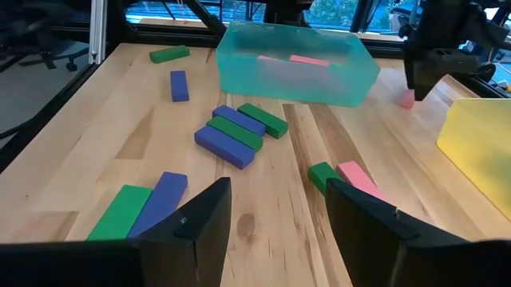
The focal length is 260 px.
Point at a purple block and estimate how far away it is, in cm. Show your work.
Location: (243, 120)
Edges: (215, 109), (265, 129)
Span in pixels = sqrt((265 - 215)^2 + (129 - 109)^2) = 54 px
Actual span ≈ 7.6 cm
Depth = focal length * actual span / span in pixels = 260 * 7.6 / 54 = 36.6 cm
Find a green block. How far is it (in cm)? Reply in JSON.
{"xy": [120, 216], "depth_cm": 22.3}
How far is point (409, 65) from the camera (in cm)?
44.7
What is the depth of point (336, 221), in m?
0.095
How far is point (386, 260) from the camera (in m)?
0.067
